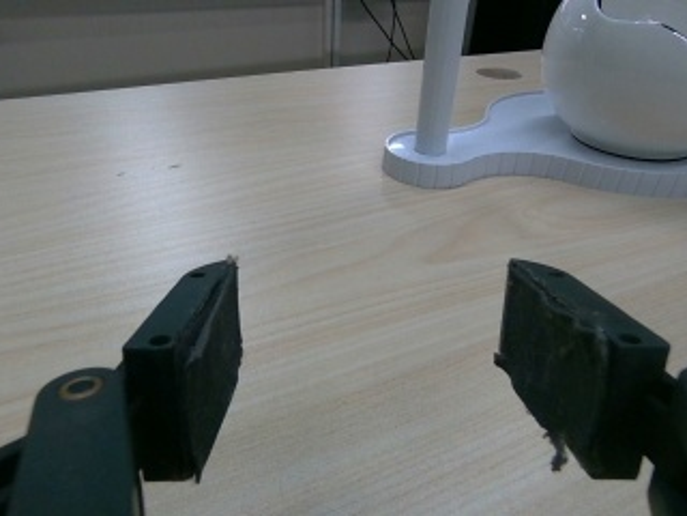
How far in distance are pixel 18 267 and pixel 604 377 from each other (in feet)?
0.76

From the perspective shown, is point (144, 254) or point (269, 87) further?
point (269, 87)

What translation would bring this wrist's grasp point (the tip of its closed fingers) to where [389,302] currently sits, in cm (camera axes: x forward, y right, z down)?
(8.2, 1.2, 1.1)

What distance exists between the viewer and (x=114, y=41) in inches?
53.79

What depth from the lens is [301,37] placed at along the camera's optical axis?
161.4cm

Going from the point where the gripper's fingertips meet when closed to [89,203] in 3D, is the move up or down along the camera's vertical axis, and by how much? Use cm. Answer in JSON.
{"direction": "up", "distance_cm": 3.8}

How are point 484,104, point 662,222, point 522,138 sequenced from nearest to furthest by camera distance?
point 662,222, point 522,138, point 484,104

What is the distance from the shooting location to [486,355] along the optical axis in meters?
0.17

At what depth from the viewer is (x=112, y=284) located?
0.20 meters

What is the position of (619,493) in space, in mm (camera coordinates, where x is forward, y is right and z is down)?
(131, 77, 66)

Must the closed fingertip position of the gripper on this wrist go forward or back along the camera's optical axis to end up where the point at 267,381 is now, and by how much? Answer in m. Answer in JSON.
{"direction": "forward", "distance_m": 0.046}

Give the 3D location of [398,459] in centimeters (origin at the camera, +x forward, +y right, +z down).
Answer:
(13.8, 1.6, 5.9)

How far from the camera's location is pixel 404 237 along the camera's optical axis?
23.7 centimetres

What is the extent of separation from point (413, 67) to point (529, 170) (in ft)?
0.92

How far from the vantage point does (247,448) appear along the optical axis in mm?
139

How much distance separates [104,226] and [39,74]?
142.4cm

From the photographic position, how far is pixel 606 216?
261 millimetres

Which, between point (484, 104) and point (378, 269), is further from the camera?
point (484, 104)

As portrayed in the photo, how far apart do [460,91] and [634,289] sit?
0.30 metres

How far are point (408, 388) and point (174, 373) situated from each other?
0.354 ft

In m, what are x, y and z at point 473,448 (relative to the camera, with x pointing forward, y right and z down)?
(0.142, 0.039, 0.058)

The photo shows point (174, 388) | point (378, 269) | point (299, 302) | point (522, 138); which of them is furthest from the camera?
point (522, 138)

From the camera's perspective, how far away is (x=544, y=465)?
0.14m

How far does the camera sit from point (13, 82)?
1.31 metres

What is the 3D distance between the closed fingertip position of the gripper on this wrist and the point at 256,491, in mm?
67

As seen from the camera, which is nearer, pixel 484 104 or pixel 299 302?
pixel 299 302
